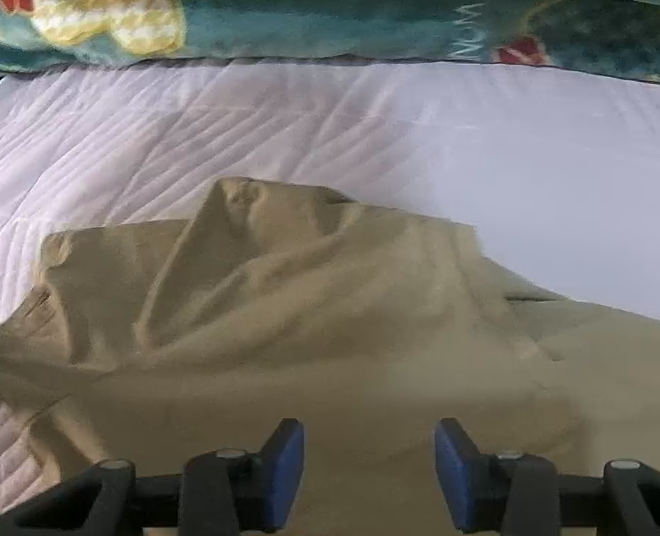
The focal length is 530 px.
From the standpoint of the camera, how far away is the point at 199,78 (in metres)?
0.459

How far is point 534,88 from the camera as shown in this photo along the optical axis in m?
0.358

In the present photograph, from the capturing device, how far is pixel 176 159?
1.312 feet

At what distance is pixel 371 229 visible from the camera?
26.6 cm

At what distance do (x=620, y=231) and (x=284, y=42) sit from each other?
0.973 feet

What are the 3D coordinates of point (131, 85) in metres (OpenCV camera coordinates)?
(-0.202, -0.185, 0.488)

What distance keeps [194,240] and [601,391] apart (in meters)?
0.219

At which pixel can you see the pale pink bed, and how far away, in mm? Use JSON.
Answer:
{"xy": [590, 169], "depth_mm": 307}

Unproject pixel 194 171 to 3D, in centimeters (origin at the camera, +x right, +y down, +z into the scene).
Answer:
(-10.2, -7.3, 38.5)

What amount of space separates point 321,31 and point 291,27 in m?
0.024

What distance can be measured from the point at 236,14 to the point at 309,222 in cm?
23.4

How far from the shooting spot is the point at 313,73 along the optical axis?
1.377 feet

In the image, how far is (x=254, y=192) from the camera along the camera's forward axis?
295 millimetres

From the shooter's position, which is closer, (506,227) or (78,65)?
(506,227)

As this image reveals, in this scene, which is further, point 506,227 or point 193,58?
point 193,58

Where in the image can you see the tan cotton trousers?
[348,341]

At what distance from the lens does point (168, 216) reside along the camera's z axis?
14.37 inches

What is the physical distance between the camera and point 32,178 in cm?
45.1

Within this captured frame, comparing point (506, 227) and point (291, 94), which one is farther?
point (291, 94)
